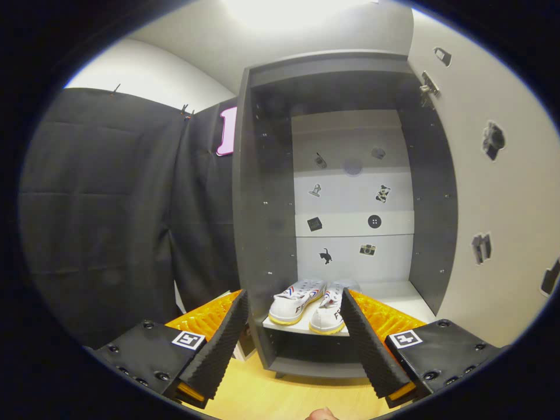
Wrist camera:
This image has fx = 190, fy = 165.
Query: Say how far the dark grey shoe cabinet at (264, 233) is from the spot at pixel (265, 240).
Result: 1.7 centimeters
Query: what depth is the dark grey shoe cabinet at (264, 233) at
Result: 38.3 centimeters
Query: Estimate the camera's range to the spot at pixel (417, 102).
Result: 29.4 centimeters
Query: For this image, is the camera closer to the spot at pixel (349, 177) or not, when compared with the spot at pixel (312, 285)?
Result: no
Query: Distance of the spot at pixel (403, 268) from the lens?
Result: 43.2 centimeters
Query: Estimate the true distance between the spot at pixel (312, 285) and the spot at pixel (282, 235).
Result: 15.9 centimeters
